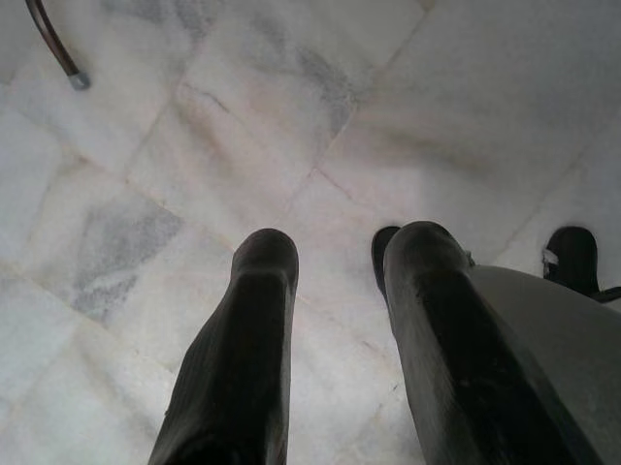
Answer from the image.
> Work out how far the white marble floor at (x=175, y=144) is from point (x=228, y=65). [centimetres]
14.8 centimeters.
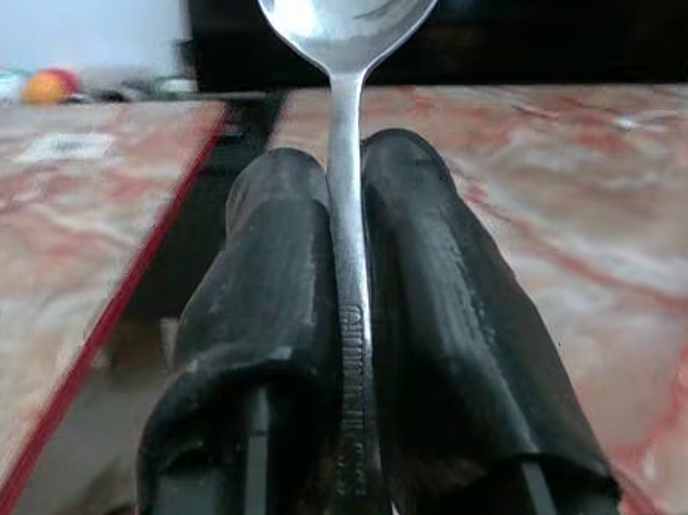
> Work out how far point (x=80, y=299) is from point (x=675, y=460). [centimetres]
35.0 centimeters.
